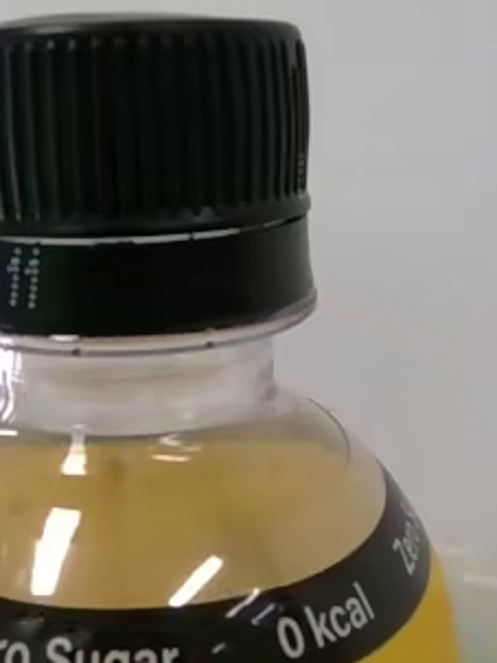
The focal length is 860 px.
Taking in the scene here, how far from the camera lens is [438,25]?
426 mm

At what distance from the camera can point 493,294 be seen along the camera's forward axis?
1.435 feet

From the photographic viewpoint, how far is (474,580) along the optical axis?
0.439 m

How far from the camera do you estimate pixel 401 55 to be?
0.434 meters

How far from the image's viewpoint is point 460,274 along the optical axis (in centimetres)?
44.1

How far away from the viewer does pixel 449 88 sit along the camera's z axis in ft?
1.408

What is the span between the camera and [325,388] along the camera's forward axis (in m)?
0.477

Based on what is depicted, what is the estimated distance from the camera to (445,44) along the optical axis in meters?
0.426

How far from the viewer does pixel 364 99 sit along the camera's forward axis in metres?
0.444
